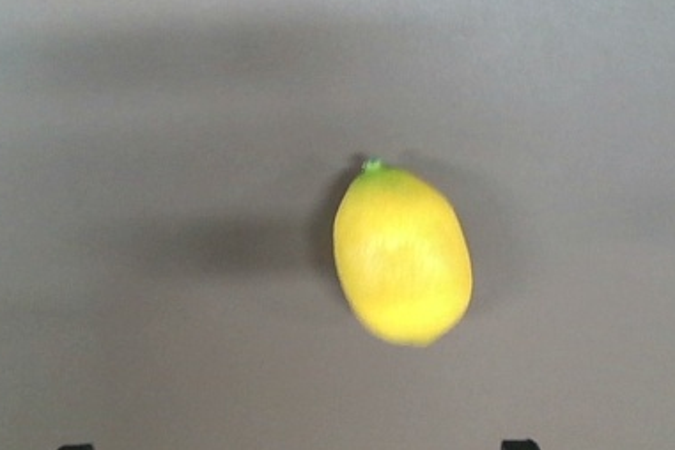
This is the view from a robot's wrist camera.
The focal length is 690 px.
The estimated depth of the lemon at <403, 261> from the camera is 29.4 cm.
The lemon at <403, 261> is roughly 6.8 cm across.
